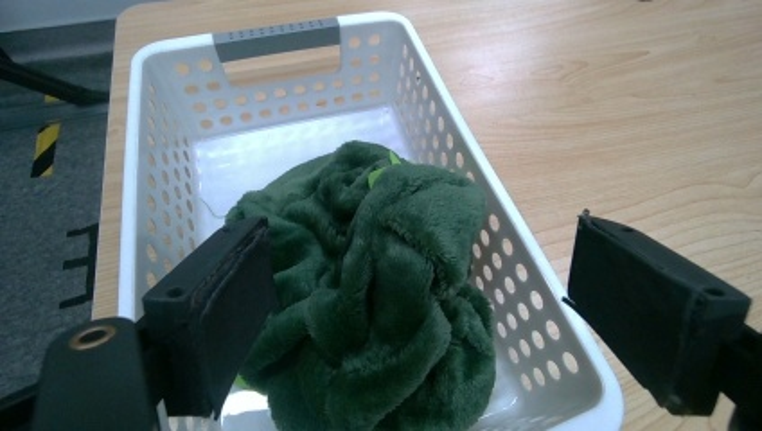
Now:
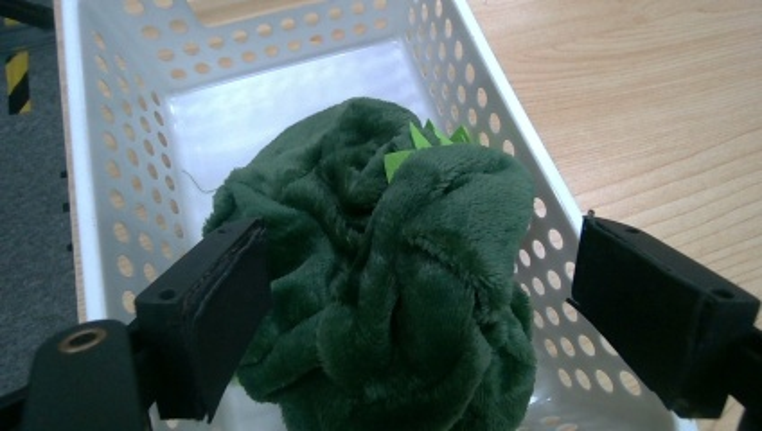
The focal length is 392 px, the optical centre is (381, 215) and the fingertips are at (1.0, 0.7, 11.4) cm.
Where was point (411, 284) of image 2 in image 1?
[383, 258]
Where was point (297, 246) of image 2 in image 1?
[293, 253]
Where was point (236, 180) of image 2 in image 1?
[247, 200]
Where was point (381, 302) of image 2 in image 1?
[359, 275]
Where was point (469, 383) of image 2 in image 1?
[430, 346]
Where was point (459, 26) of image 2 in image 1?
[432, 88]
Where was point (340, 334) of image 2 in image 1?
[325, 302]
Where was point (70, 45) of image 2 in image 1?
[133, 91]
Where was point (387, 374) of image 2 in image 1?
[362, 350]
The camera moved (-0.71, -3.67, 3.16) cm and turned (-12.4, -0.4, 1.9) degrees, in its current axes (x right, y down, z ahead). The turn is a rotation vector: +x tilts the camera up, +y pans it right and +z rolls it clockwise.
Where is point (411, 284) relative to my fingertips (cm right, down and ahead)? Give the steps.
Same point in image 1: (383, 258)
Lens distortion: small
Corrected for the turn = (383, 258) rotated by (12.4, 0.4, -1.9) degrees = (386, 173)
Shift in y = 173 - 284 = -111 px
Pixels from centre = 173 - 215 = -42 px
Depth = (focal length × move down - pixels from centre × move ahead) / shift = (392 × (-3.67) - (-42) × 3.16) / (-111) = (-1438.64 - (-132.72)) / (-111) = -1305.92 / (-111) = 11.8 cm
Right of the camera = (x - centre x) × depth / focal length = (411 - 381) × 11.8 / 392 = 0.9 cm
Down from the camera = (y - centre y) × depth / focal length = (284 - 215) × 11.8 / 392 = 2.1 cm
From the fingertips = (right, down, depth) - fingertips = (0.9, 2.1, 11.8) - (1.0, 0.7, 11.4) = (-0.1, 1.4, 0.4) cm
Between the fingers? maybe
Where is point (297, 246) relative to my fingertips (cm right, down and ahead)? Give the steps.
Same point in image 1: (293, 253)
Lens distortion: small
Corrected for the turn = (293, 253) rotated by (12.4, 0.4, -1.9) degrees = (296, 171)
Shift in y = 171 - 246 = -75 px
Pixels from centre = 171 - 215 = -44 px
Depth = (focal length × move down - pixels from centre × move ahead) / shift = (392 × (-3.67) - (-44) × 3.16) / (-75) = (-1438.64 - (-139.04)) / (-75) = -1299.6 / (-75) = 17.3 cm
Right of the camera = (x - centre x) × depth / focal length = (297 - 381) × 17.3 / 392 = -3.7 cm
Down from the camera = (y - centre y) × depth / focal length = (246 - 215) × 17.3 / 392 = 1.4 cm
From the fingertips = (right, down, depth) - fingertips = (-3.7, 1.4, 17.3) - (1.0, 0.7, 11.4) = (-4.7, 0.7, 5.9) cm
Between the fingers? no
